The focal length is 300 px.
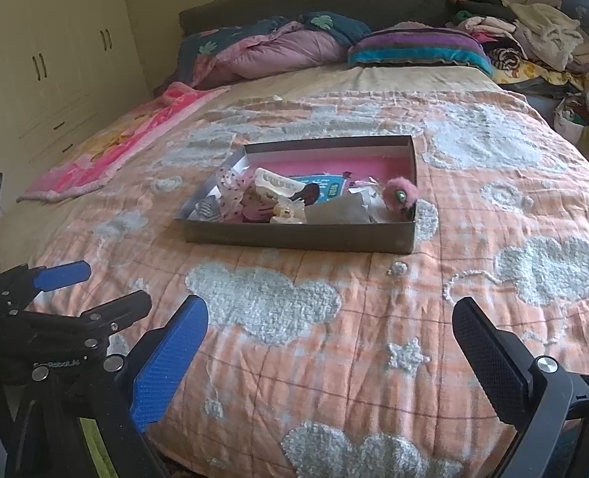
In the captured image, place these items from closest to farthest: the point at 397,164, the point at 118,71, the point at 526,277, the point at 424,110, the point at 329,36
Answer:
1. the point at 526,277
2. the point at 397,164
3. the point at 424,110
4. the point at 329,36
5. the point at 118,71

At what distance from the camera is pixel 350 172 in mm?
443

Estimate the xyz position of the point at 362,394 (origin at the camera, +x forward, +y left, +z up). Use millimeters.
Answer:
(211, -50, -124)

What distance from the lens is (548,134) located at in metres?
0.43

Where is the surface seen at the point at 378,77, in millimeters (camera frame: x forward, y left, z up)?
(935, -288, 572)

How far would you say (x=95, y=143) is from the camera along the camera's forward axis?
1118mm

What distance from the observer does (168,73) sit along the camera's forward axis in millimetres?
2418

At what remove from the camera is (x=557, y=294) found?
210 millimetres

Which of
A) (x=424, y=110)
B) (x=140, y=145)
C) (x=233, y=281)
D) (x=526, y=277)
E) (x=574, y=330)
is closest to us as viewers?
(x=574, y=330)

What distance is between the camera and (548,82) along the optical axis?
1018 millimetres

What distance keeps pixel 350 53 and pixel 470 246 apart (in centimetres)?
116.9

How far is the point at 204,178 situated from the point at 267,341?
1.197ft

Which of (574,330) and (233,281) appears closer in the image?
(574,330)

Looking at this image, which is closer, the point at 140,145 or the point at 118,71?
the point at 140,145

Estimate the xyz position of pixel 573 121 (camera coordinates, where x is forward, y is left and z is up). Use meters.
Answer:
(0.866, -1.279, 0.525)

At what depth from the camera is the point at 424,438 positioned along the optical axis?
0.575 feet

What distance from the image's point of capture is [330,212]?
31.2cm

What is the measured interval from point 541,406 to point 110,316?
0.633 feet

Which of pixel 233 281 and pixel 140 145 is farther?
pixel 140 145

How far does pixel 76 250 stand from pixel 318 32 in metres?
1.34

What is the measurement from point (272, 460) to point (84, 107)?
2786 mm

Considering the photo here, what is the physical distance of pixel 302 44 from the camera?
122.6cm

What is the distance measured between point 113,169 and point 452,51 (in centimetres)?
130.8
